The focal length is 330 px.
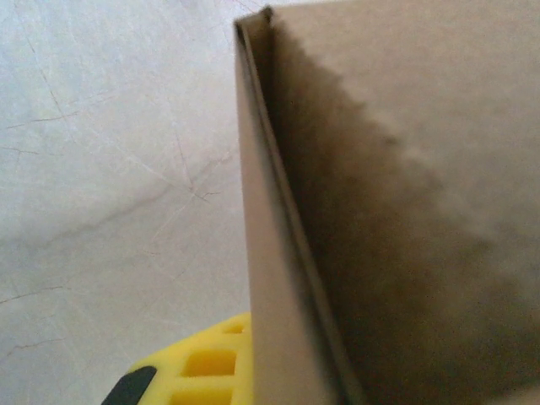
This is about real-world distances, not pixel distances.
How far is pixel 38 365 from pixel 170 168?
8.0 cm

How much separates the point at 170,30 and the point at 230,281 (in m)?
0.114

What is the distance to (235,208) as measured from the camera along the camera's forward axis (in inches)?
6.14

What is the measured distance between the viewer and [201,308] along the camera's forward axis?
13.7 cm

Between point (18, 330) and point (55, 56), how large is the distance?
90mm

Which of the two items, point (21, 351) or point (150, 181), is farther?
point (150, 181)

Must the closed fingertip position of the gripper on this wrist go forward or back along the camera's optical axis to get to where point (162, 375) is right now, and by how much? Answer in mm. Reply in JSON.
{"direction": "back", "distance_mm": 33}

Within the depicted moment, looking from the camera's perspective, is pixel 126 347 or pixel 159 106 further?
pixel 159 106

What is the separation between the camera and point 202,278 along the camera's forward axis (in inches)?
5.50

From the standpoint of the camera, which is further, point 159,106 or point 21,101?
point 159,106

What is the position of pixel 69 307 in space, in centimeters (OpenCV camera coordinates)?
(-6.3, 3.4, 10.6)

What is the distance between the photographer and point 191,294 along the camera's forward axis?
0.136 m

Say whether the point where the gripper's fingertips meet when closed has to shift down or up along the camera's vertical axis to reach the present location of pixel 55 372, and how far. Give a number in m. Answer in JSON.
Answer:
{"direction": "down", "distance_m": 0.017}

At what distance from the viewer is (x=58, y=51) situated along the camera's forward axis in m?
0.114

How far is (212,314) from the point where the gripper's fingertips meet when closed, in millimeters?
54

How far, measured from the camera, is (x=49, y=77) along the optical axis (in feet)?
0.365

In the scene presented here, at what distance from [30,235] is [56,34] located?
70mm

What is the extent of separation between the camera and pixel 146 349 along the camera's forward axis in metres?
0.121

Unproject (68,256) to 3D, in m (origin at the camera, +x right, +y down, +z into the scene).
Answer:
(-0.065, 0.017, 0.108)

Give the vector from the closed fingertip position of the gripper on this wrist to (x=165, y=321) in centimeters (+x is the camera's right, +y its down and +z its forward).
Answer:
(-3.9, 1.0, 3.4)

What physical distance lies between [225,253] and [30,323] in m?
0.074

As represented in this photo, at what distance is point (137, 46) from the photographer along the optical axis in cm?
13.4

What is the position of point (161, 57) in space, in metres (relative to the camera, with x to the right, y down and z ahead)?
(-0.044, -0.062, 0.140)

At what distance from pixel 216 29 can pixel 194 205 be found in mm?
89

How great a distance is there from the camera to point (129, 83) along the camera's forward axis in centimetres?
13.0
